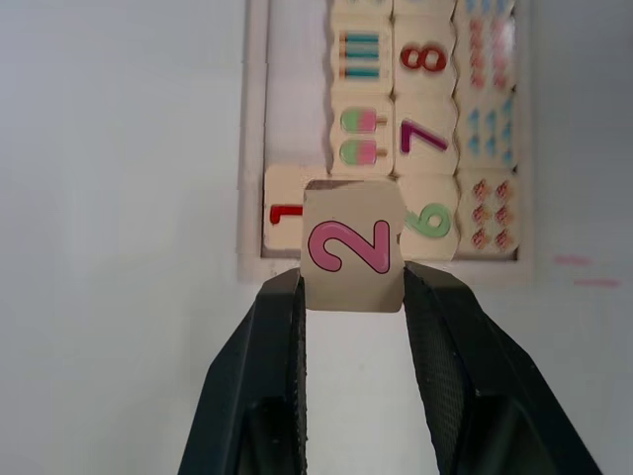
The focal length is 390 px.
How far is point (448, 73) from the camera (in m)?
0.173
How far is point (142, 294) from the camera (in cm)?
16.4
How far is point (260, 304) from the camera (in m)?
0.078
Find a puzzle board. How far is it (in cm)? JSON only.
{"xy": [403, 91], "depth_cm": 17.1}
